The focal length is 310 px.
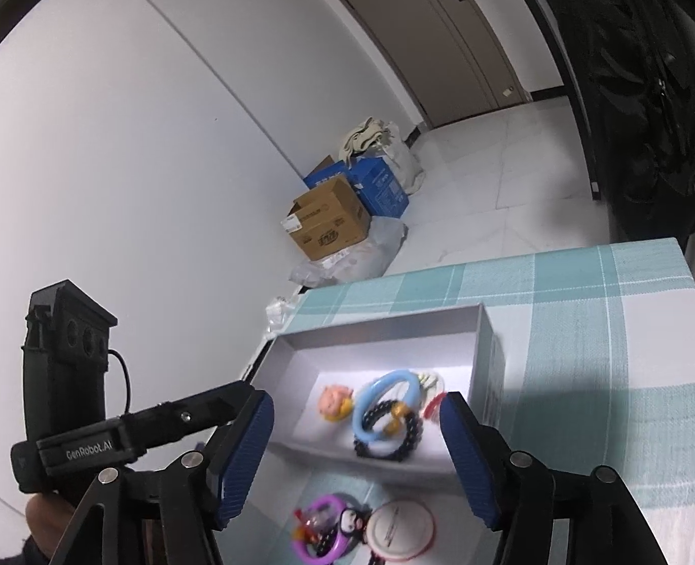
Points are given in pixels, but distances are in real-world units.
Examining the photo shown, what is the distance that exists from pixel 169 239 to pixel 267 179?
1.614 feet

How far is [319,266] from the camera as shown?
1.206 metres

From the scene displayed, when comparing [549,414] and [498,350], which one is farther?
[498,350]

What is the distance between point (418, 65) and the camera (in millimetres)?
1899

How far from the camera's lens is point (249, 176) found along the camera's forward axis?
1.171 metres

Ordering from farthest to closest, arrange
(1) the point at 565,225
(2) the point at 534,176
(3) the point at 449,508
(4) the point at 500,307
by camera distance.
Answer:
(2) the point at 534,176, (1) the point at 565,225, (4) the point at 500,307, (3) the point at 449,508

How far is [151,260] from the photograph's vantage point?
34.35 inches

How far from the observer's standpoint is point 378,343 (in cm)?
22.9

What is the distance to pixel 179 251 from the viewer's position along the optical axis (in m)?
0.947

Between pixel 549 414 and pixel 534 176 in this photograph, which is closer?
pixel 549 414

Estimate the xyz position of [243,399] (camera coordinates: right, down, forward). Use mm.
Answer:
(-55, 60, 148)

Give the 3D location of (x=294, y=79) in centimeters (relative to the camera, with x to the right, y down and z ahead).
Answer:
(-28.2, -107.7, 138.6)

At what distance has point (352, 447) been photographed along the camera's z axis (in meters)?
0.213

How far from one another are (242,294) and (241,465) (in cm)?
109.8

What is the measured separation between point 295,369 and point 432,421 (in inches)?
5.51

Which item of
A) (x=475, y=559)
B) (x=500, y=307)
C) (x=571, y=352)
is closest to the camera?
(x=475, y=559)

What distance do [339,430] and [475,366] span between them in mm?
141

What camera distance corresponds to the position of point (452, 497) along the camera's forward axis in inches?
5.67

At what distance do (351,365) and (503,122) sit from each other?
2024mm

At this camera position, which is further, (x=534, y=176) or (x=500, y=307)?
(x=534, y=176)

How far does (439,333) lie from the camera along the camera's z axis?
196mm

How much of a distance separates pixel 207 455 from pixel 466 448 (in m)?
0.076

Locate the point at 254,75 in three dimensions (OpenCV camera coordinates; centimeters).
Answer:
(-44.2, -99.6, 120.5)
